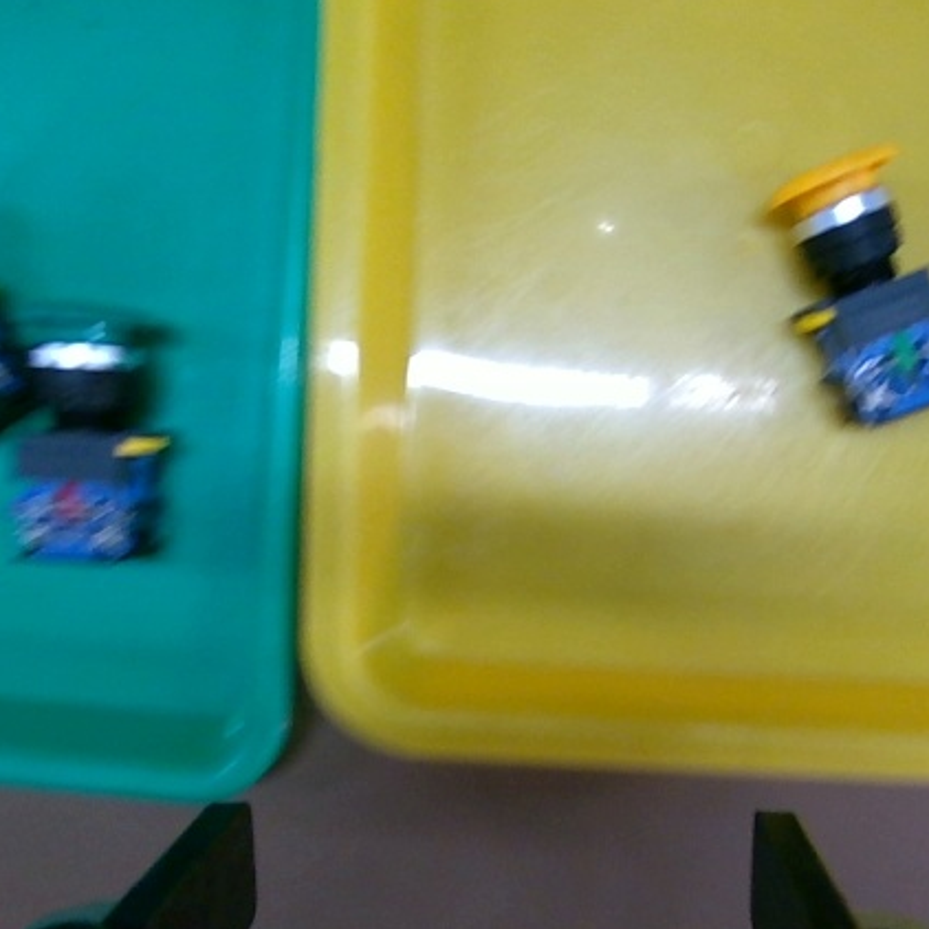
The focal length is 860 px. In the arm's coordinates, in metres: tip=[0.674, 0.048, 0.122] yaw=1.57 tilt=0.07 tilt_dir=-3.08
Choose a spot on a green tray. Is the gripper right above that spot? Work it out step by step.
Green tray: at (104, 148)
Spot straight below the gripper: (532, 691)
Error right in the image ≈ -0.137 m
Error up in the image ≈ 0.178 m
Image right, in the arm's axes = (cos(yaw), sin(yaw)) = (cos(1.57), sin(1.57)) = (0.001, 1.000)
Image up, in the arm's axes = (-sin(yaw), cos(yaw)) = (-1.000, 0.001)
Move = error right * image right + error up * image up = -0.137 * (0.001, 1.000) + 0.178 * (-1.000, 0.001) = (-0.178, -0.137) m
New position = tip + move = (0.674, 0.048) + (-0.178, -0.137) = (0.496, -0.089) m
Distance to move = sqrt((-0.178)^2 + (-0.137)^2) = 0.225 m
Lined up (within 0.02 m)? 0.225 >= 0.02, so no
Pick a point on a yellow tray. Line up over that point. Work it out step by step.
Yellow tray: at (608, 538)
Spot straight below the gripper: (532, 691)
Error right in the image ≈ 0.026 m
Error up in the image ≈ 0.049 m
Image right, in the arm's axes = (cos(yaw), sin(yaw)) = (cos(1.57), sin(1.57)) = (0.001, 1.000)
Image up, in the arm's axes = (-sin(yaw), cos(yaw)) = (-1.000, 0.001)
Move = error right * image right + error up * image up = 0.026 * (0.001, 1.000) + 0.049 * (-1.000, 0.001) = (-0.049, 0.026) m
New position = tip + move = (0.674, 0.048) + (-0.049, 0.026) = (0.625, 0.074) m
Distance to move = sqrt((-0.049)^2 + 0.026^2) = 0.055 m
Lined up already (within 0.02 m)? 0.055 >= 0.02, so no
